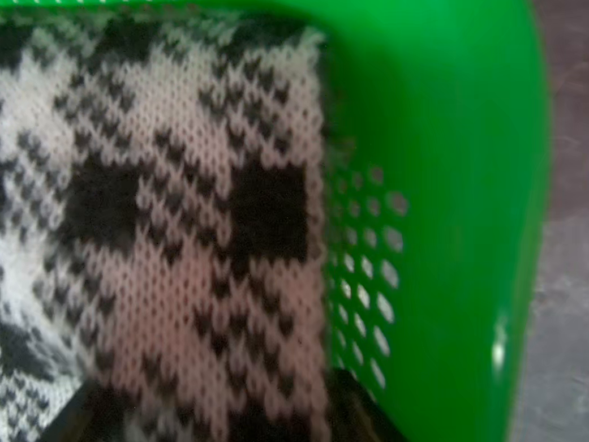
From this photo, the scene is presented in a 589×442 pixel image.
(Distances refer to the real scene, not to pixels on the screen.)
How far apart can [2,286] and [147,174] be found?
0.049 meters

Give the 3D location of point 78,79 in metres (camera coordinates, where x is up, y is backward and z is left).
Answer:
(0.033, -0.084, 0.053)

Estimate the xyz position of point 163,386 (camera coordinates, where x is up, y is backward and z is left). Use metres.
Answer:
(-0.032, -0.080, 0.028)

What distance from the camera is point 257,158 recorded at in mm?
84

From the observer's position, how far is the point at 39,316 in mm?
83

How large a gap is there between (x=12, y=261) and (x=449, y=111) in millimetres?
103

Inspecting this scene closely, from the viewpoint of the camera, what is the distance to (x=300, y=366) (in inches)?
3.31

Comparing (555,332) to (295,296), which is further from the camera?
(555,332)

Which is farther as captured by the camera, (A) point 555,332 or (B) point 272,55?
(A) point 555,332

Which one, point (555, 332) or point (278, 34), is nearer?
point (278, 34)

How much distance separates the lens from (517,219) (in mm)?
72

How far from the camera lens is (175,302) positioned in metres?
0.080

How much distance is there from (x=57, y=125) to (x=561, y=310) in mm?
200

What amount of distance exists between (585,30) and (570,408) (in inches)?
5.60

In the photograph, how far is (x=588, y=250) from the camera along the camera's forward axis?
0.179 m

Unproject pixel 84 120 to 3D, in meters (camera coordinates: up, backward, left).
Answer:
(0.023, -0.083, 0.051)

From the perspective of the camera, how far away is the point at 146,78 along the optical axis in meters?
0.084

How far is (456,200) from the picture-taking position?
7.8 centimetres

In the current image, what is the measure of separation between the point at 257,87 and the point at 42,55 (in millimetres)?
57

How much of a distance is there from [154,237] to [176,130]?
2.4cm

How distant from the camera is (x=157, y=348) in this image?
0.080 metres
